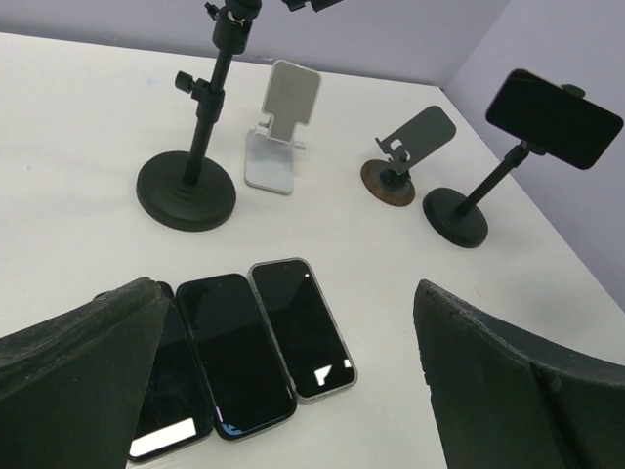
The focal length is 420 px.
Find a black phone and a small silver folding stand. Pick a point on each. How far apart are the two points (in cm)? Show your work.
Black phone: pixel (536, 111), depth ≈ 50.5 cm
Small silver folding stand: pixel (292, 92), depth ≈ 52.6 cm
Difference across the image ≈ 29.5 cm
Depth difference = 52.6 - 50.5 = 2.1 cm
Distance = sqrt(difference across the image^2 + depth difference^2) = sqrt(29.5^2 + 2.1^2) = 29.6 cm
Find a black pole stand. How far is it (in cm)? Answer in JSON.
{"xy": [186, 191], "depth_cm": 47.2}
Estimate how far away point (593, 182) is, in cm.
74.9
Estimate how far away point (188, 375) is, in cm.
36.3
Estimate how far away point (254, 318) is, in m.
0.418
